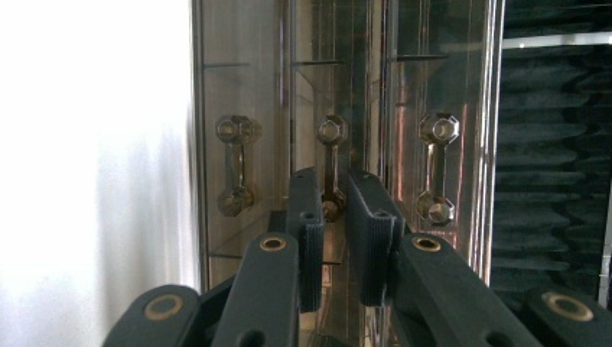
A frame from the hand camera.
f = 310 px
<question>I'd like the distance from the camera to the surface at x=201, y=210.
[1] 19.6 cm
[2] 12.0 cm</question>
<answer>2</answer>
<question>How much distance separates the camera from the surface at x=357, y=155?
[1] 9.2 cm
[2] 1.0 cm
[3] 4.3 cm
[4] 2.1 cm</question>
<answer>1</answer>
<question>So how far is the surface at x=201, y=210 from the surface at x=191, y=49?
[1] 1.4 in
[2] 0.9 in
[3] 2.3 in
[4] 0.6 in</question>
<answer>3</answer>
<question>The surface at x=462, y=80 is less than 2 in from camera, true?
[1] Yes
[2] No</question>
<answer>2</answer>
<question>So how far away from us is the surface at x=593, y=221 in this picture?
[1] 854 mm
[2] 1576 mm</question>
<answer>2</answer>
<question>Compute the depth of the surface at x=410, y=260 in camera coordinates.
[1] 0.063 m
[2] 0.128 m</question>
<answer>1</answer>
